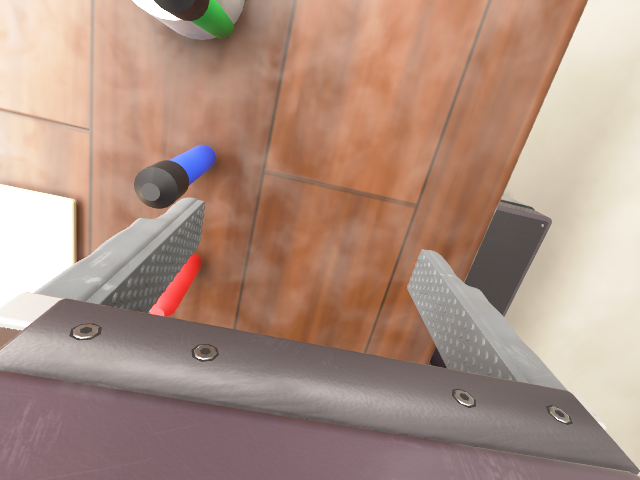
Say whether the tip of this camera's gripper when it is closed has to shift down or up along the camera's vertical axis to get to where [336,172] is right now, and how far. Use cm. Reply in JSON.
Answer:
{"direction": "up", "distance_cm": 6.2}

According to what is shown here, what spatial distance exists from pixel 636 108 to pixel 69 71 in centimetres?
148.8

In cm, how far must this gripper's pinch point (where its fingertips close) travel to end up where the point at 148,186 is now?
9.4

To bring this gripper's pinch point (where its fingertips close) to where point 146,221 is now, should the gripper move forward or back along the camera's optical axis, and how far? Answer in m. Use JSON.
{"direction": "back", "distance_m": 0.049}

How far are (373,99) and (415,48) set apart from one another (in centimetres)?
4.8

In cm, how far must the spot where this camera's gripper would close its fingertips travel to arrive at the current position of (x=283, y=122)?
15.0

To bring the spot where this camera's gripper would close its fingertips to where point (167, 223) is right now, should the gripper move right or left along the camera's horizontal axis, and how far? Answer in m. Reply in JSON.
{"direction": "left", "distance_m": 0.054}

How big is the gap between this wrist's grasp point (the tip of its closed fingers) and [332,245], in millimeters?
153

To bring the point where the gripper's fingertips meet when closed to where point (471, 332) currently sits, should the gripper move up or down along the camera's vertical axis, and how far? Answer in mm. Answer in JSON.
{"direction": "down", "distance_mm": 29}

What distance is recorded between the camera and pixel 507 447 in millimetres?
62

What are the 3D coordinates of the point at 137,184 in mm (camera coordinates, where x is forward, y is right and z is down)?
(199, -101, -31)

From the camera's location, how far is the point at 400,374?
7.3 centimetres

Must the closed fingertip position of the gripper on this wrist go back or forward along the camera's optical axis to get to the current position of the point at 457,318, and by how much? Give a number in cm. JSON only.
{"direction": "back", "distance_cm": 4.8}

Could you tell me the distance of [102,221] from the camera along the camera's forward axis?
1.049ft

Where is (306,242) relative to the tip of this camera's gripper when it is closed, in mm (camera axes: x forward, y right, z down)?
(150, -8, -1)

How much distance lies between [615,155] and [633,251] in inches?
15.42

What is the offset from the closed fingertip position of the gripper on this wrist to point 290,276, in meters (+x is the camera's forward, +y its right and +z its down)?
(0.163, -0.024, 0.032)

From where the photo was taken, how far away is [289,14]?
26.7cm

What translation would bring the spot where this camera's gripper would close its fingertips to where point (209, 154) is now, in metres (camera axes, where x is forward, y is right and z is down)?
(0.101, -0.083, -0.071)

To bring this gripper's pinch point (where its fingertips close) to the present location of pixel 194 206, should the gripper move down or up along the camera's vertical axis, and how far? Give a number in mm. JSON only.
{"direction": "up", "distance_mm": 19}
